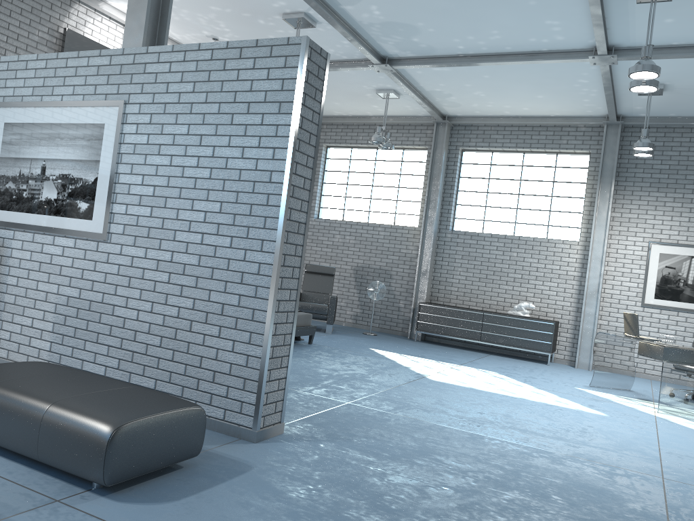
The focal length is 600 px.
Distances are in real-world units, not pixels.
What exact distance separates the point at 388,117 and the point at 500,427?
749cm

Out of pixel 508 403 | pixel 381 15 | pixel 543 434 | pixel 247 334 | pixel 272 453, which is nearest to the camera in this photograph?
pixel 272 453

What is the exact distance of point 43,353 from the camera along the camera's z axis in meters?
4.53

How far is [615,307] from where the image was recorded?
9.48 meters

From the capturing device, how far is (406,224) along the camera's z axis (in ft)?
37.1

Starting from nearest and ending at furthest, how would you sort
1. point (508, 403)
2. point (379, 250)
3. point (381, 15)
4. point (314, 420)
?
point (314, 420), point (508, 403), point (381, 15), point (379, 250)

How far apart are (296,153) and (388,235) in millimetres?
7624

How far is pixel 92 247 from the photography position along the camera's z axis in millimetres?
4370

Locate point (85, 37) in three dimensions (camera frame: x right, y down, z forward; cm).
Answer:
(-317, -270, 729)

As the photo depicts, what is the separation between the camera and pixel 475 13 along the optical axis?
647cm

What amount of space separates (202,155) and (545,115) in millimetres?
7451

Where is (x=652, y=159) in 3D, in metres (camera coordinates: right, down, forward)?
(4.78, -1.57, 9.38)

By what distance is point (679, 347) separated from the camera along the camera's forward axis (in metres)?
6.44

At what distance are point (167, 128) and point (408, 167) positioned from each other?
25.2 ft

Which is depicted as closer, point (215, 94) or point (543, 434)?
point (215, 94)

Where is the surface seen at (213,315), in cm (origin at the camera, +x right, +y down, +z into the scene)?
(-85, 35, 385)

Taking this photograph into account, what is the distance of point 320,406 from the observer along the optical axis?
15.7ft

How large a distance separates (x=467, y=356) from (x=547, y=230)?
2.69 metres

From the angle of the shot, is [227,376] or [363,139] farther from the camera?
[363,139]

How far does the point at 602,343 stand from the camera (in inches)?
305

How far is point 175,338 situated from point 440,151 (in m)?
7.68

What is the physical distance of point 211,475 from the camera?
120 inches

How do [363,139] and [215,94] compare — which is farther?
[363,139]
